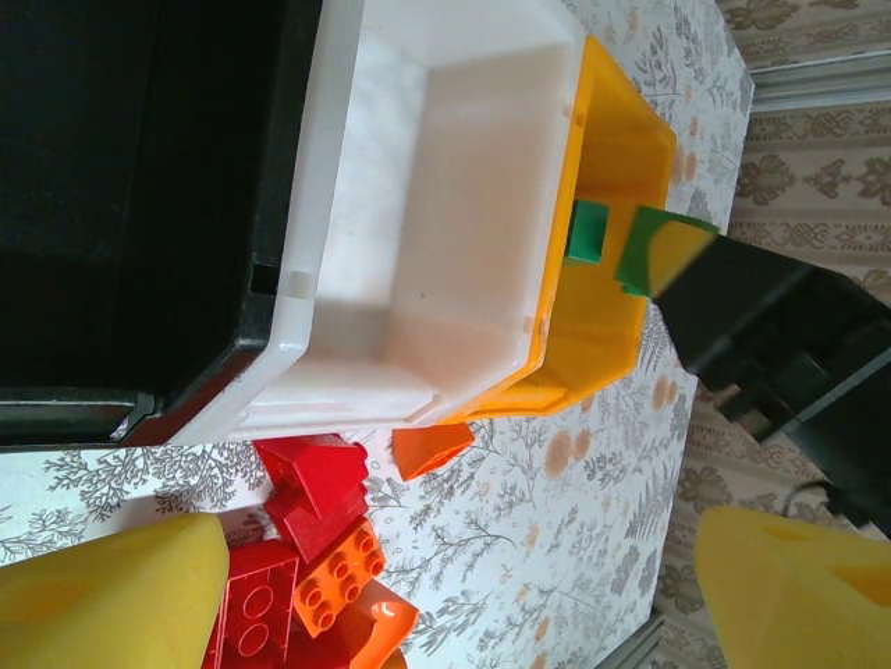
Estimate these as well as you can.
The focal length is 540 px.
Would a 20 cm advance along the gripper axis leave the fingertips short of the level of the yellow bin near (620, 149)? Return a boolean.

true

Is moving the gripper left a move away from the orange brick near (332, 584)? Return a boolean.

false

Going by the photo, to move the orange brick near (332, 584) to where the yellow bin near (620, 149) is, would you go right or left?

right

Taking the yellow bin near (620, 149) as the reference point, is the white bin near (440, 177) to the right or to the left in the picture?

left

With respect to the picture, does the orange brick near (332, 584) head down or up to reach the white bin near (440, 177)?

up

